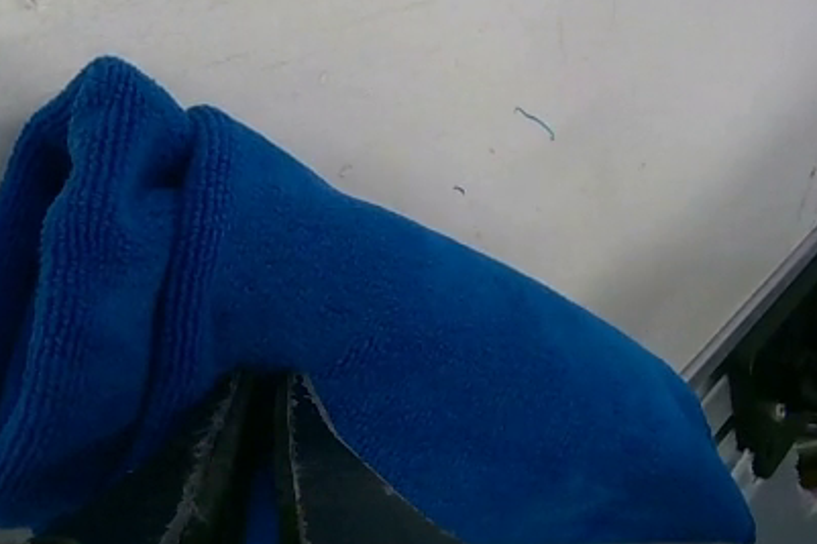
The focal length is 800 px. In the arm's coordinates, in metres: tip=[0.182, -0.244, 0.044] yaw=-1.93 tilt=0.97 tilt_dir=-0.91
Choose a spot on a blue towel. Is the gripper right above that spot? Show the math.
Blue towel: pixel (157, 253)
Spot straight below the gripper: (165, 350)
Error right in the picture ≈ -0.026 m
Error up in the picture ≈ 0.026 m
Picture right, in the arm's axes = (cos(yaw), sin(yaw)) = (cos(-1.93), sin(-1.93)) = (-0.352, -0.936)
Picture up, in the arm's axes = (-sin(yaw), cos(yaw)) = (0.936, -0.352)
Move = error right × picture right + error up × picture up = -0.026 × (-0.352, -0.936) + 0.026 × (0.936, -0.352) = (0.033, 0.015) m
Goal = tip + move = (0.182, -0.244) + (0.033, 0.015) = (0.215, -0.229) m
Length of the move = √(0.033² + 0.015²) = 0.036 m
Lined up (within 0.02 m)? 0.036 ≥ 0.02, so no
